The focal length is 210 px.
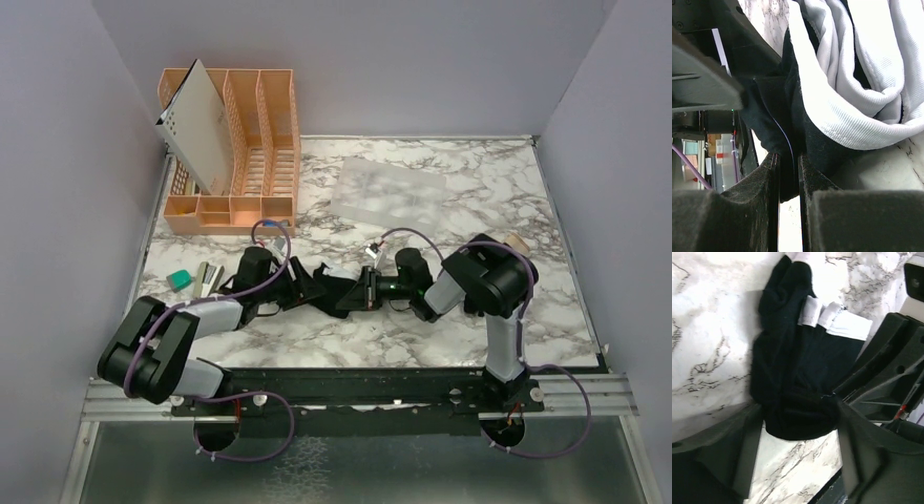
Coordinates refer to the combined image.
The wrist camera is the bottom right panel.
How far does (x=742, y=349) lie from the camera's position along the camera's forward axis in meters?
0.133

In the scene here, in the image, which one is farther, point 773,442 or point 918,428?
point 918,428

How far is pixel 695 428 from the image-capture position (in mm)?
123

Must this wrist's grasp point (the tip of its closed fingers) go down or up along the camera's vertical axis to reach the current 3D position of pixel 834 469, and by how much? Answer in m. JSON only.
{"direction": "down", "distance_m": 0.113}

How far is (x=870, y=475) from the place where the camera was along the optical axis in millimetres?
67

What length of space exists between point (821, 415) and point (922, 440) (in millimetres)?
420

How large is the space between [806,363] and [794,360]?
0.017 m

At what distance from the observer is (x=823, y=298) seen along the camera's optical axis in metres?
0.181

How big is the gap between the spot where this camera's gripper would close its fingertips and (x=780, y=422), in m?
0.018

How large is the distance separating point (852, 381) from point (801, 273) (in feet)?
0.364

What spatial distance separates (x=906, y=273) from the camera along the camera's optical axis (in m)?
0.186

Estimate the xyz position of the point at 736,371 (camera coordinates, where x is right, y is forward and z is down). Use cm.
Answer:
(-3.9, 13.4, -0.4)

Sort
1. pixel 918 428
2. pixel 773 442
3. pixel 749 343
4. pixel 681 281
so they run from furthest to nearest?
pixel 918 428, pixel 773 442, pixel 749 343, pixel 681 281

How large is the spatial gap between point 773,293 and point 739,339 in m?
0.035

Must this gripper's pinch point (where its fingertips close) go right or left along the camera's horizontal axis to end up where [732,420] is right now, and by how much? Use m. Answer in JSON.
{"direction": "left", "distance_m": 0.033}

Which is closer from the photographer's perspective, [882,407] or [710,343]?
[710,343]

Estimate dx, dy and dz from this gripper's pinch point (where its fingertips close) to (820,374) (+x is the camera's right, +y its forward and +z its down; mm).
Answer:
(20, 33, -24)

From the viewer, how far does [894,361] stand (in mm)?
183

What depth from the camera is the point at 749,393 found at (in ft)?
0.478

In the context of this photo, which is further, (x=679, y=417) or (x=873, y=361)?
(x=873, y=361)

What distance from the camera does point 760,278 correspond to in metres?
0.130

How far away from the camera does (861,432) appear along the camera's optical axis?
8.7 cm

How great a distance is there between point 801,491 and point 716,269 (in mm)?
232

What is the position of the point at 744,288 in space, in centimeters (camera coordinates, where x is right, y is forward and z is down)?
(-3.2, 12.4, -5.3)

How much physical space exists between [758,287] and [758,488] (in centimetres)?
16.0

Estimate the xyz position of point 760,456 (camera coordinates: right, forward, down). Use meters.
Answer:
(-0.031, 0.171, 0.065)

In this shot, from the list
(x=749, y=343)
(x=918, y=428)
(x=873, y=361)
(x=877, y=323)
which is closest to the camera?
(x=749, y=343)
